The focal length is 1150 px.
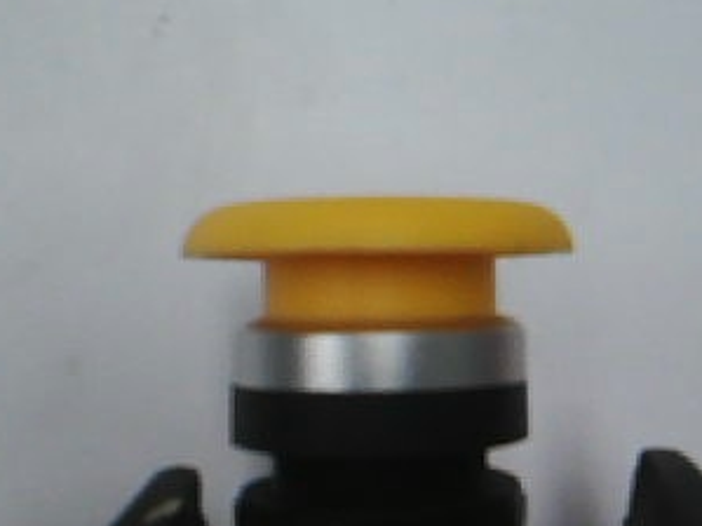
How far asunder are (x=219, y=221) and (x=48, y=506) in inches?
2.56

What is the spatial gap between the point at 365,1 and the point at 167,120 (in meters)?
0.031

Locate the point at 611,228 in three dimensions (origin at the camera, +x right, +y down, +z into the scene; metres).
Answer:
(0.035, -0.005, 0.155)

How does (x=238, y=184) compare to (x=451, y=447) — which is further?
(x=238, y=184)

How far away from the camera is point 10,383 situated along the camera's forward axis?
0.150 meters

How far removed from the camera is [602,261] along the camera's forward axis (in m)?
0.154

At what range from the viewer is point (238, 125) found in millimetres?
152

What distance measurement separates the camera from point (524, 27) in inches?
6.10

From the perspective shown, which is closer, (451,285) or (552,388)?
(451,285)

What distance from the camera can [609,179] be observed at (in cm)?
15.5

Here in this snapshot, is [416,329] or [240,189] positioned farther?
[240,189]

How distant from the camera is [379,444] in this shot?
3.78 inches

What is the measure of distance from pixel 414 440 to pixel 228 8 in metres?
0.077

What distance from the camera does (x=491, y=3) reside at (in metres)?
0.155

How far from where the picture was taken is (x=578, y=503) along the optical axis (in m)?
0.153

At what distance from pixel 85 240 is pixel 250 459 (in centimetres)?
3.5

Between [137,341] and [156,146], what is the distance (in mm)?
25

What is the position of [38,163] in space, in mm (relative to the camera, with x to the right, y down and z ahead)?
(-40, -13, 151)

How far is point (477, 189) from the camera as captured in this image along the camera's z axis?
0.154 meters

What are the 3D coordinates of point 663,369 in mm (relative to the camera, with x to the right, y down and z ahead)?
(42, 14, 155)

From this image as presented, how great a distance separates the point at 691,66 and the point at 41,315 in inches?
3.65
